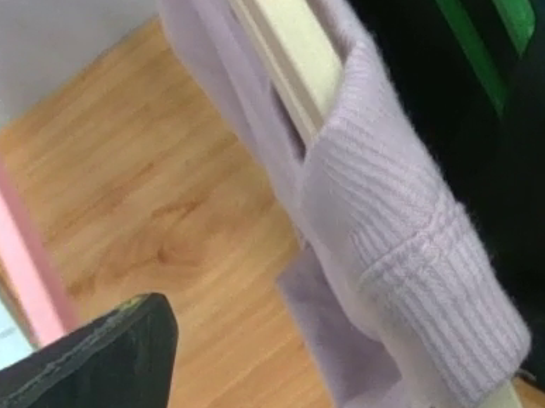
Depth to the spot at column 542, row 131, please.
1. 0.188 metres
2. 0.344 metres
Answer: 1
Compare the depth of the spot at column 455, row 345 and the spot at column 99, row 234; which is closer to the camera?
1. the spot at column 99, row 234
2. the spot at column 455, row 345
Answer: 2
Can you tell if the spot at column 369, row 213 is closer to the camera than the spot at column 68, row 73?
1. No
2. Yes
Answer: 2
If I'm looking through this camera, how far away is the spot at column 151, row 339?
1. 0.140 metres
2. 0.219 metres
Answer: 1
